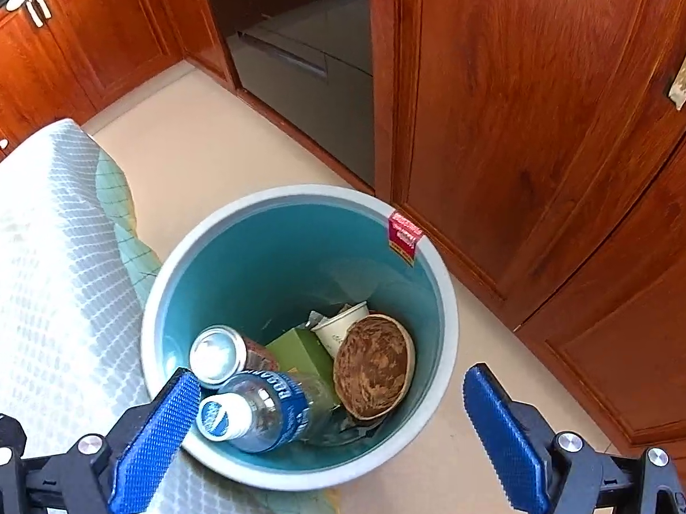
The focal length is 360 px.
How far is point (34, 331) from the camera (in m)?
0.188
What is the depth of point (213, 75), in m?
0.981
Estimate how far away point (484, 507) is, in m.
0.473
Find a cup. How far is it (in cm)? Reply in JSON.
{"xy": [340, 330], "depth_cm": 37.2}
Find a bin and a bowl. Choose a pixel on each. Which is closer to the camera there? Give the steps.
Bin: pixel (444, 272), depth ~ 23.7 cm
Bowl: pixel (375, 368), depth ~ 35.7 cm
Depths: 23.7 < 35.7
Closer to the camera: bin
